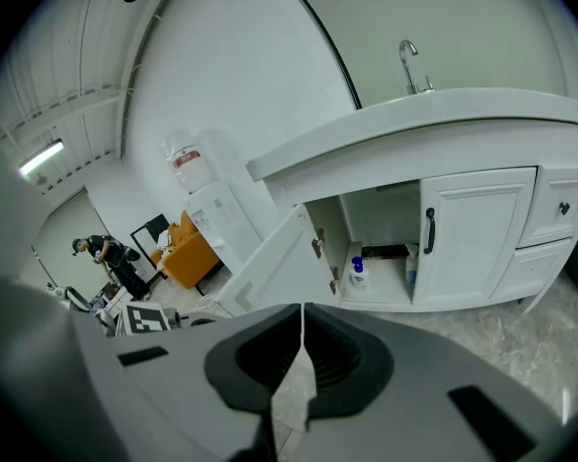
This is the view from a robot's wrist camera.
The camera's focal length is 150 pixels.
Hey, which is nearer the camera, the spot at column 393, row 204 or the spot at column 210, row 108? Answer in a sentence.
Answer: Of the spot at column 393, row 204 and the spot at column 210, row 108, the lower depth value goes to the spot at column 393, row 204.
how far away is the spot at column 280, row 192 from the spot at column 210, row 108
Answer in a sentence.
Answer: Going straight from the spot at column 210, row 108 to the spot at column 280, row 192 covers 102.5 centimetres.
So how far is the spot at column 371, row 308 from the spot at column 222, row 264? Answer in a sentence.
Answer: The distance from the spot at column 371, row 308 to the spot at column 222, row 264 is 168.9 centimetres.
